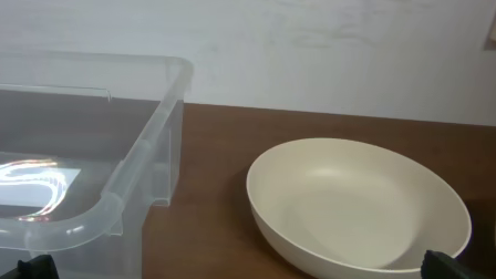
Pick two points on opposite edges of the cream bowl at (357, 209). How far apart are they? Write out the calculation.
Real size: about 18.8 cm
Edge pixels: (245, 183), (466, 246)
Size in pixels = sqrt((466 - 245)^2 + (246 - 183)^2) = 230 px
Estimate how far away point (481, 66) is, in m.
0.56
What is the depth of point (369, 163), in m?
0.42
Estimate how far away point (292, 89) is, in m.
0.60
